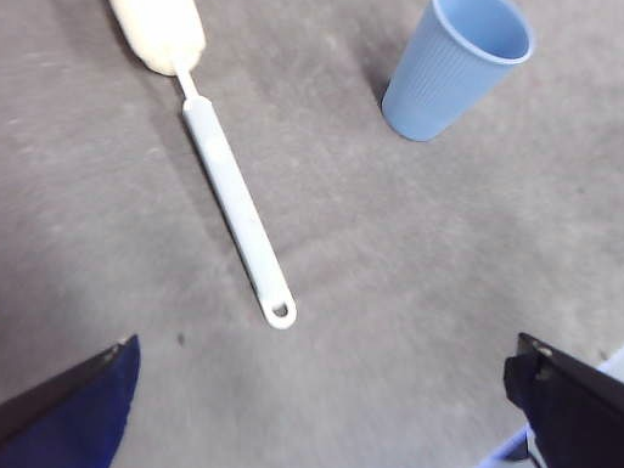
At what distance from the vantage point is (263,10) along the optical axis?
0.485 m

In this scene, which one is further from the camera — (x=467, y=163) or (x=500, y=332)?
(x=467, y=163)

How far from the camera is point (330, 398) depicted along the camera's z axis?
1.089ft

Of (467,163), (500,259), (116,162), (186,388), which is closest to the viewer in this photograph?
(186,388)

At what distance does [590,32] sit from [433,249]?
0.440m

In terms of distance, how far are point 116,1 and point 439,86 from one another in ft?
0.774

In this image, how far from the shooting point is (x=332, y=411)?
0.328 m

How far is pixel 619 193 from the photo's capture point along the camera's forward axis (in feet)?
1.745

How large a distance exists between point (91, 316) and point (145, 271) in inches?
1.56

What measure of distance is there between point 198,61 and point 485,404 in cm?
32.6

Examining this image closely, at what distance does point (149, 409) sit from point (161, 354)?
0.030 metres

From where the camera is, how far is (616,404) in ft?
0.258

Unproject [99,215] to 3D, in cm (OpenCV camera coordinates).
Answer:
(-12.9, -1.1, 34.0)

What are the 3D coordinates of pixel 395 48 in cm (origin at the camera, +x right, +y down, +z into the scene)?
(7.9, -17.6, 52.4)

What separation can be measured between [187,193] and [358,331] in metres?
0.145

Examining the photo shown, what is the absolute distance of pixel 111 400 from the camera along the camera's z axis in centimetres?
10.0

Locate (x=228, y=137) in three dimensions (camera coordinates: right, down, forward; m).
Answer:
(-0.061, -0.070, 0.404)

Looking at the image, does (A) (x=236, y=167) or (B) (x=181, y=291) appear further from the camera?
(A) (x=236, y=167)

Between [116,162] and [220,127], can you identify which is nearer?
[116,162]

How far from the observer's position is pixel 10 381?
28.0cm

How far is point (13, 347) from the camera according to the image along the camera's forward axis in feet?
0.947

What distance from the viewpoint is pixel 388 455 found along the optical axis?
12.88 inches

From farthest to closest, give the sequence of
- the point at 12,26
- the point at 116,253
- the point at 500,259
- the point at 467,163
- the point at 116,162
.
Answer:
the point at 467,163, the point at 500,259, the point at 12,26, the point at 116,162, the point at 116,253
